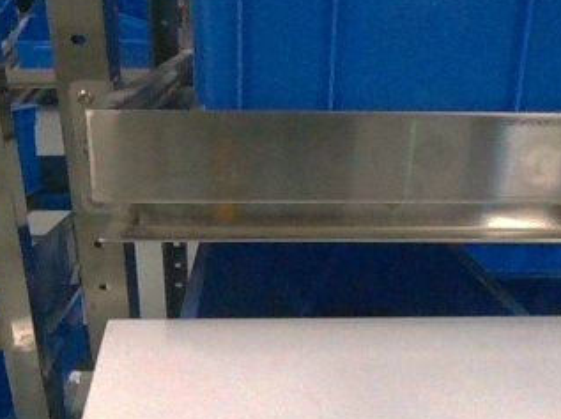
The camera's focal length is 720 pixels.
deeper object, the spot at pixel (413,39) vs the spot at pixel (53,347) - The spot at pixel (53,347).
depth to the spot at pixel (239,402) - 0.490 m.
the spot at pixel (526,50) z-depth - 0.515 m.
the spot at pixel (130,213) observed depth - 0.578 m.
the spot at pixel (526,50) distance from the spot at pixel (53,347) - 0.561 m.
